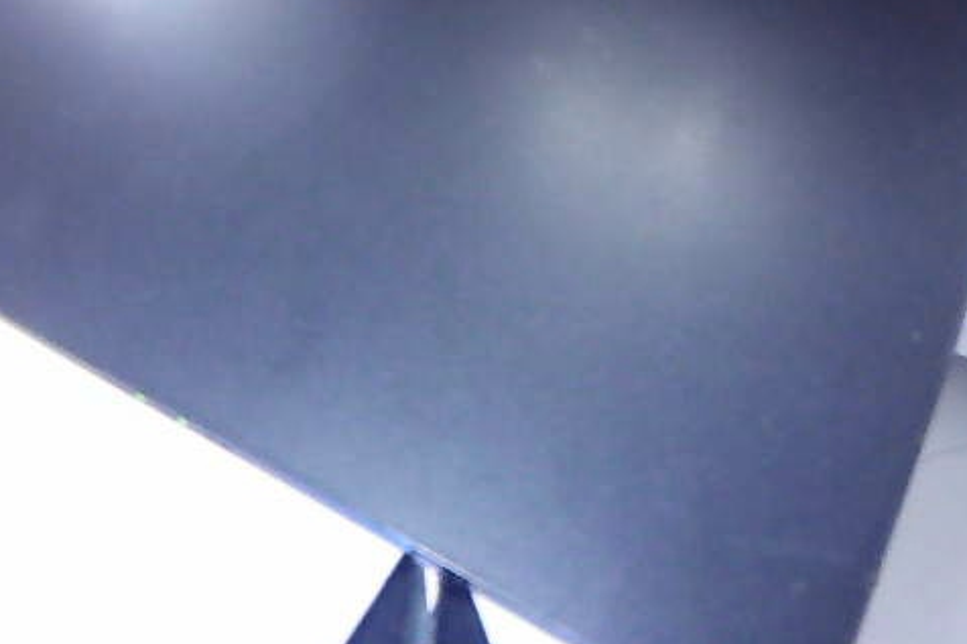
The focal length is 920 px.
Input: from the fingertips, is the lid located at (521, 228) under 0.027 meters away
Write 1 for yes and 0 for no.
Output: 0
